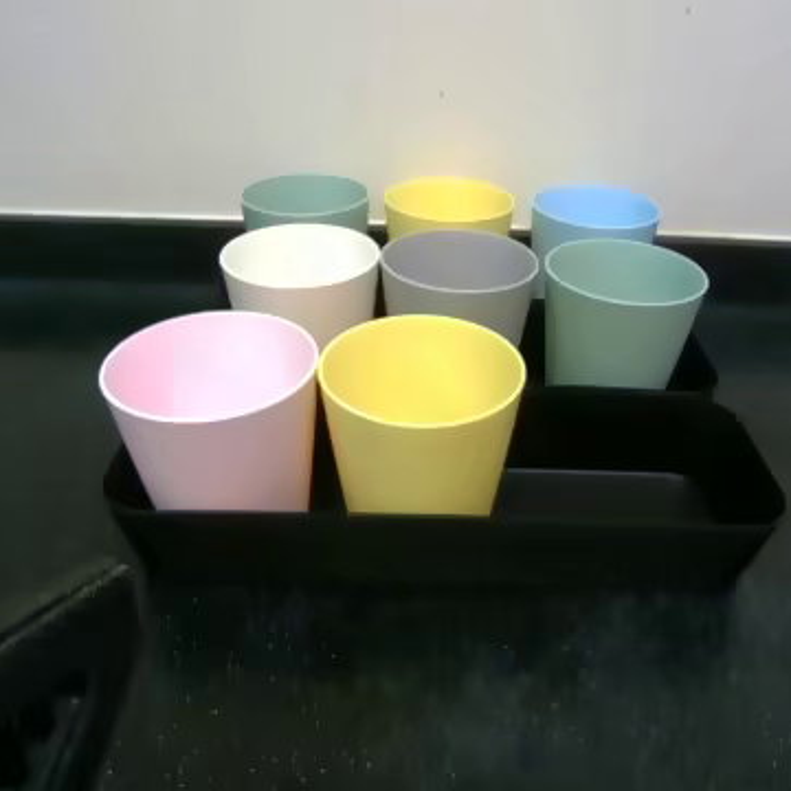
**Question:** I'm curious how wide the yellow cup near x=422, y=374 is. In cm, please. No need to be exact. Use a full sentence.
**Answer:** The width across the yellow cup near x=422, y=374 works out to 7 cm.

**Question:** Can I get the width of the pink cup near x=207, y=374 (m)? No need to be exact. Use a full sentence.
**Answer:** The real width of the pink cup near x=207, y=374 is roughly 0.07 m.

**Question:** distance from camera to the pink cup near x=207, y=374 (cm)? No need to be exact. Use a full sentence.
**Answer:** The pink cup near x=207, y=374 has a depth from the camera of 29 cm.

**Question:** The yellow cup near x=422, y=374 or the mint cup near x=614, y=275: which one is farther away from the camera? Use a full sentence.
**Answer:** Between the mint cup near x=614, y=275 and the yellow cup near x=422, y=374, the one that lies farther from the camera is the mint cup.

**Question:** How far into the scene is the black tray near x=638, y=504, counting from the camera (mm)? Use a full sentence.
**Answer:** In camera coordinates, the black tray near x=638, y=504 has a depth of 323 mm.

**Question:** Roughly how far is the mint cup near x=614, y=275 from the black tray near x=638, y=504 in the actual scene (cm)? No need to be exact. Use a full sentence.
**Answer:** The mint cup near x=614, y=275 and the black tray near x=638, y=504 are 12 cm apart.

